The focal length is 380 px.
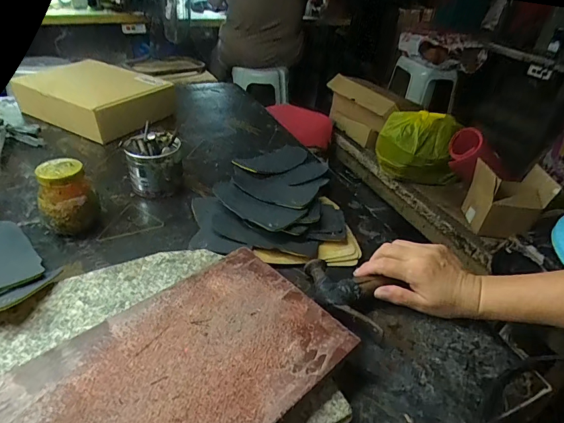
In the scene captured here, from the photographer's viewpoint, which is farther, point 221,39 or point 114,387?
point 221,39

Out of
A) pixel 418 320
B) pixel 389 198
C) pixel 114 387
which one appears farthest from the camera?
pixel 389 198

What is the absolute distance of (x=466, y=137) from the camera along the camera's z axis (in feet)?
3.58

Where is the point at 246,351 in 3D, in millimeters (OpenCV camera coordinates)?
(-33, 129, 349)

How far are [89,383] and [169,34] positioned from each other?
183.9 centimetres

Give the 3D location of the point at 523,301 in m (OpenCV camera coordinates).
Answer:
(0.251, 0.094, 0.393)

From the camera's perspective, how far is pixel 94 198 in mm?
528

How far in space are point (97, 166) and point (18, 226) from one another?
20.0 cm

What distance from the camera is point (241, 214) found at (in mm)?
539

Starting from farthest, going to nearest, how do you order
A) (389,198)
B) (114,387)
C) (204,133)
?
(389,198)
(204,133)
(114,387)

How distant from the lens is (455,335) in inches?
16.53

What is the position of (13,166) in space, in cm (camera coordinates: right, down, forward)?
(-47.5, -8.0, 66.8)

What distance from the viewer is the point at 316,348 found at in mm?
355

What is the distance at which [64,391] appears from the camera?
0.31 metres

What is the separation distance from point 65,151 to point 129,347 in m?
0.52

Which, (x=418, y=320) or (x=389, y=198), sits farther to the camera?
(x=389, y=198)

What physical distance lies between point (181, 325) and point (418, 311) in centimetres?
26.4

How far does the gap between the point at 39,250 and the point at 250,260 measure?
0.936 feet

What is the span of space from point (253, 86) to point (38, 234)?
1.61m

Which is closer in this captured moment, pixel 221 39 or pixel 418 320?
pixel 418 320

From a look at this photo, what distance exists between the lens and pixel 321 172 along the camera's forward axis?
0.66m

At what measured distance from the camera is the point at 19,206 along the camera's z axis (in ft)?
1.85

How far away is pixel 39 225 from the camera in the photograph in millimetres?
530
